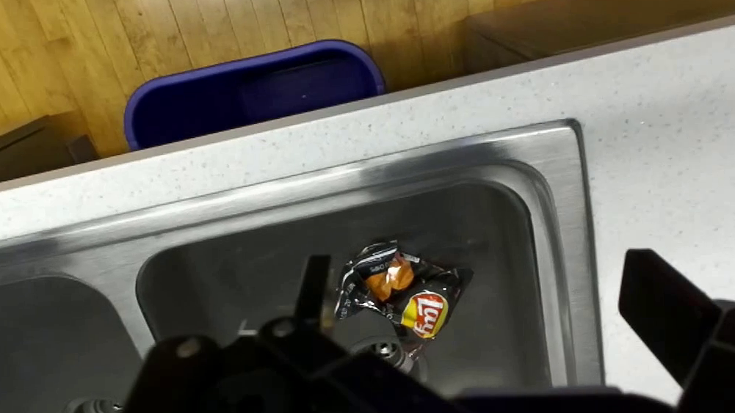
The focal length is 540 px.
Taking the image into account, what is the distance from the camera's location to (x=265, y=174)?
0.44m

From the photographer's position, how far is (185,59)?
1.24m

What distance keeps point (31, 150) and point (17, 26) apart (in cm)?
29.1

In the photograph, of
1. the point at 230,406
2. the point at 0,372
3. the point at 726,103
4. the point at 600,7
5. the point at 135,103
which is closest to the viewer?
the point at 230,406

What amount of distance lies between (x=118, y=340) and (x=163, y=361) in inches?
24.29

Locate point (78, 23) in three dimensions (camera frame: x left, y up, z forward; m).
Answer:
(0.641, 0.406, 1.206)

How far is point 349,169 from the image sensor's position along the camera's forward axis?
433 mm

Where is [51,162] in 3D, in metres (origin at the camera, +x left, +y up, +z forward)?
(0.697, 0.097, 1.194)

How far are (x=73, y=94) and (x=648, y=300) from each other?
1.39 meters

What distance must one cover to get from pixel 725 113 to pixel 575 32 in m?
0.39

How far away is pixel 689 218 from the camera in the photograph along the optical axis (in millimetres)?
456

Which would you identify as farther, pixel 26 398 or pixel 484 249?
pixel 26 398

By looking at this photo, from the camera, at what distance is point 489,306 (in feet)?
2.05

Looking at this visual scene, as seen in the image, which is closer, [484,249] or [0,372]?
[484,249]

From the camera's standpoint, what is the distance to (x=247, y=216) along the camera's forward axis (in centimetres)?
45.3

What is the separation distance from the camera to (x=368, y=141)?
0.43 metres

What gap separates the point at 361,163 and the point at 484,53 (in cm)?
63.7

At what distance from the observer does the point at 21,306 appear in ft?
2.07

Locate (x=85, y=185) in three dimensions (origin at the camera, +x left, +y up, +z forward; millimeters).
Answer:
(228, 17, 439)

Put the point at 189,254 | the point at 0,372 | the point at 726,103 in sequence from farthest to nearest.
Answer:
the point at 0,372 → the point at 189,254 → the point at 726,103

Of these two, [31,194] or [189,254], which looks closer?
[31,194]

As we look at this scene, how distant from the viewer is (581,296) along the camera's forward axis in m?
0.48

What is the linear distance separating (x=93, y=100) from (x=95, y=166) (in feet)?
3.11
